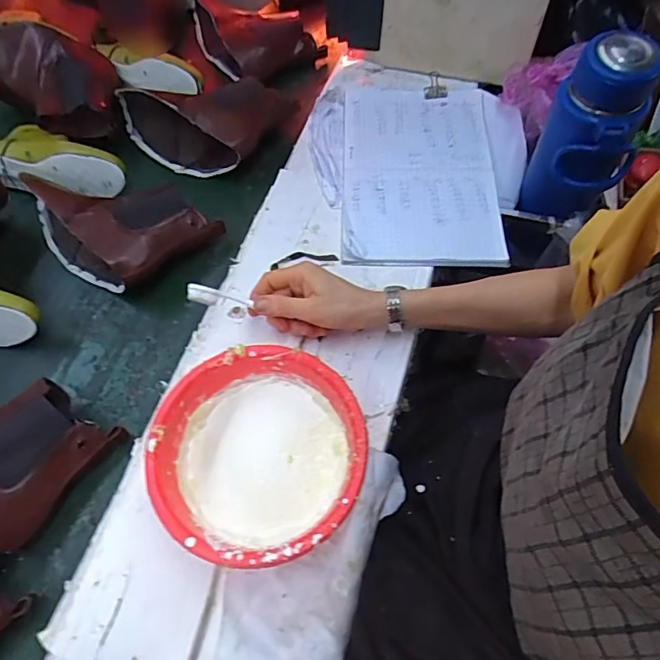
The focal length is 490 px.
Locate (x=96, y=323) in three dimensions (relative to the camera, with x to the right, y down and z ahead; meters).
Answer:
(-0.297, -0.008, 0.623)

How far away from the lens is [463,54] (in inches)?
29.04

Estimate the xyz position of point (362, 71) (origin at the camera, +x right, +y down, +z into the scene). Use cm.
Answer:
(5.2, -41.4, 78.7)

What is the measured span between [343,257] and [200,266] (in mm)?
199

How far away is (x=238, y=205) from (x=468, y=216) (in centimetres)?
31.6

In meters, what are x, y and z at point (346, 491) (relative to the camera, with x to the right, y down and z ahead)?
(0.014, 0.137, 0.415)

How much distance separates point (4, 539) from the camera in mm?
464

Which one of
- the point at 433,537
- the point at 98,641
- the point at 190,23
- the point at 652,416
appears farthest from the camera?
the point at 190,23

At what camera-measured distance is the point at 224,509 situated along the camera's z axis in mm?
455

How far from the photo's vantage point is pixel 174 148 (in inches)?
29.07

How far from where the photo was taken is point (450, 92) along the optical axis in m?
0.745

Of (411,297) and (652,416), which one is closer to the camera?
(652,416)

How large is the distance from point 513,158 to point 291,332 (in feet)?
1.405

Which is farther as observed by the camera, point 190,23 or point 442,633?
point 190,23

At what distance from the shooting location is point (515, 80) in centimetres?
68.1

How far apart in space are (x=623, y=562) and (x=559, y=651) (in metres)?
0.098

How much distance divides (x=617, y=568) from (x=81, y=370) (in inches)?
22.58

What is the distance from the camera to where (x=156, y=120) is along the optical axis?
72.3 centimetres

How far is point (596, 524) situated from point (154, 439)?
13.83 inches

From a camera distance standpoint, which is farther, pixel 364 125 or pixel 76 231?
pixel 364 125

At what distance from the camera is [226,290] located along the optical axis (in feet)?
1.963

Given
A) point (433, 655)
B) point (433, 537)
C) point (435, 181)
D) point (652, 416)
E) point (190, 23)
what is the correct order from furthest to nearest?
point (190, 23) → point (435, 181) → point (433, 537) → point (433, 655) → point (652, 416)

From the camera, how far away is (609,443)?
0.684 ft
